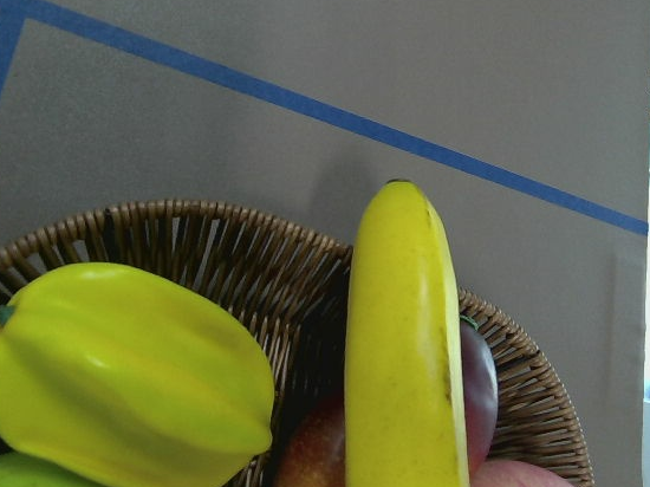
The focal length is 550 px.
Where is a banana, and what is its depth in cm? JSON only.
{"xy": [407, 474], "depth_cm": 16.1}
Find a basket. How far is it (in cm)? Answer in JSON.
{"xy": [278, 273], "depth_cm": 23.4}
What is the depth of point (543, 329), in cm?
32.6
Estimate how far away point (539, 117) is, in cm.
34.8
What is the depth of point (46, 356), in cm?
15.3
